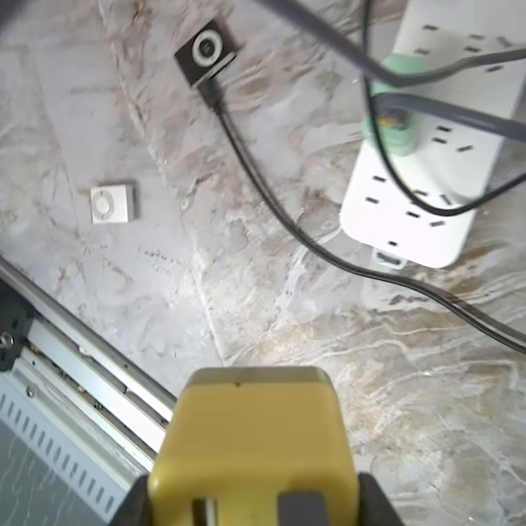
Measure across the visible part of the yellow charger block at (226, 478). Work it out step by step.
Actual size ≈ 3.8 cm
Endpoints: (150, 478), (356, 478)
Size in pixels = 356 - 150 = 206 px
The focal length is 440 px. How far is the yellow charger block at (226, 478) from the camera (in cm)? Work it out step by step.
Depth = focal length · actual size / size in pixels = 440 · 3.8 / 206 = 8.1 cm
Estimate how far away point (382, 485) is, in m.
0.305
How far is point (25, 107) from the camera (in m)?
0.399
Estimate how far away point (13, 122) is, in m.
0.405
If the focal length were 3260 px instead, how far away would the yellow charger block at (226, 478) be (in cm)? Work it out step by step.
Depth = focal length · actual size / size in pixels = 3260 · 3.8 / 206 = 60.1 cm
